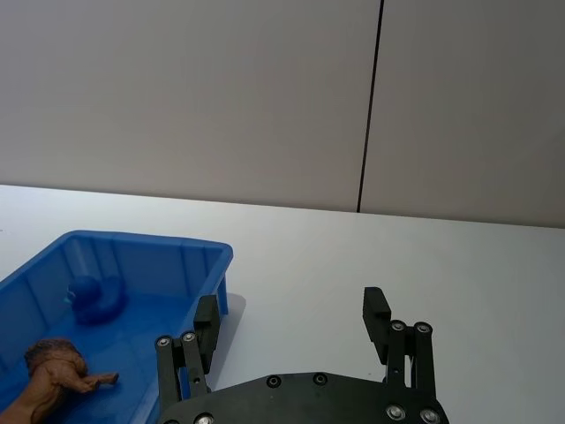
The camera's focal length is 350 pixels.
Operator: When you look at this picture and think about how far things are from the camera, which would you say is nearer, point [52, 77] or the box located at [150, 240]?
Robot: box located at [150, 240]
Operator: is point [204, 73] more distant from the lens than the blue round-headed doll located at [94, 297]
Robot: yes
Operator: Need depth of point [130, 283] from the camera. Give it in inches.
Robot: 14.6
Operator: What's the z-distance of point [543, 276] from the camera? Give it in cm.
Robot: 40.5
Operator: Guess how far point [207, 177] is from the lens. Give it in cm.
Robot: 56.2
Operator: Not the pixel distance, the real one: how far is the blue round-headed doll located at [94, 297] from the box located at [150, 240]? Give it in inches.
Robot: 2.9
